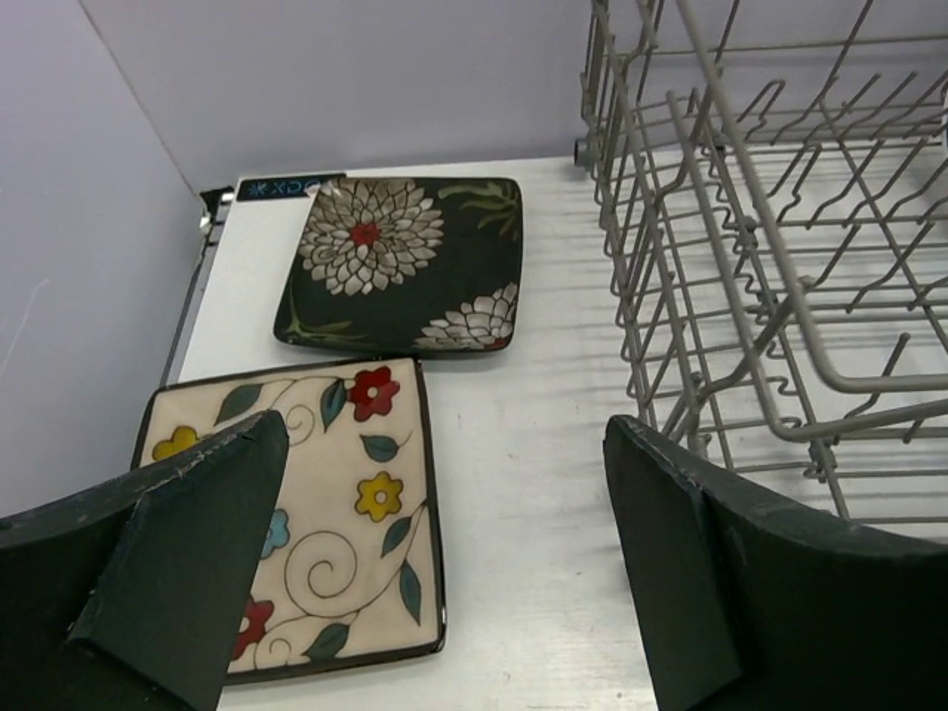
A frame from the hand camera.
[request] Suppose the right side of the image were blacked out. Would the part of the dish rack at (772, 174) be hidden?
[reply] Yes
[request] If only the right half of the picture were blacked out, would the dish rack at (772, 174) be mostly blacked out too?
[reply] Yes
